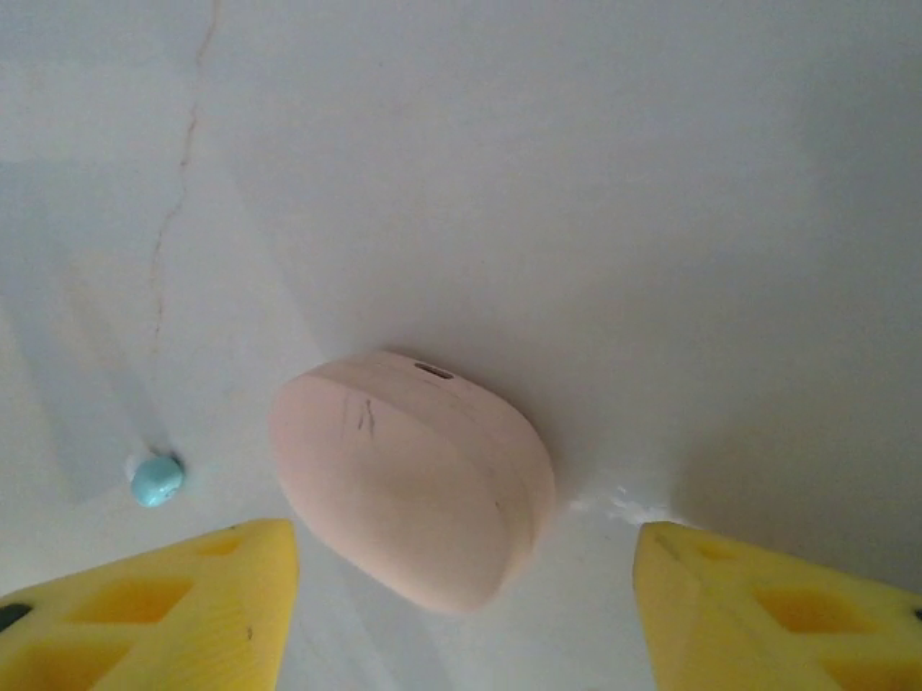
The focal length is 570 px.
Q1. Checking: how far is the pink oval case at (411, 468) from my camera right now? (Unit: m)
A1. 0.097m

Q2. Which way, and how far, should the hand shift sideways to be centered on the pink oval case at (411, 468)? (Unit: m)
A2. left: 0.009m

